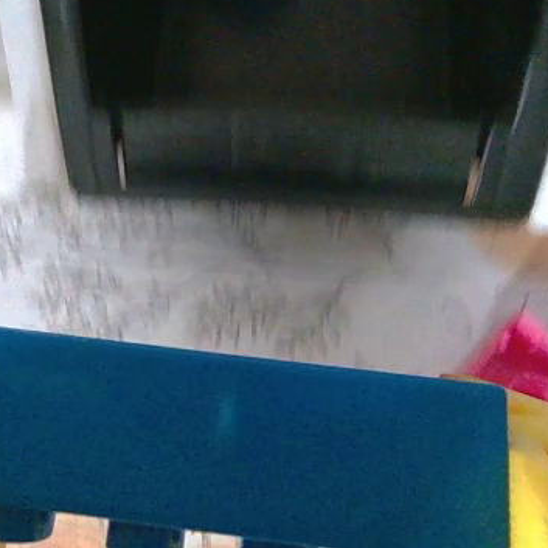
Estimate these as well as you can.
Q1. Find the distance between the blue brick located at column 222, row 437 and the camera. Reply in plain English.
A1. The camera sees the blue brick located at column 222, row 437 at a depth of 6.3 cm.

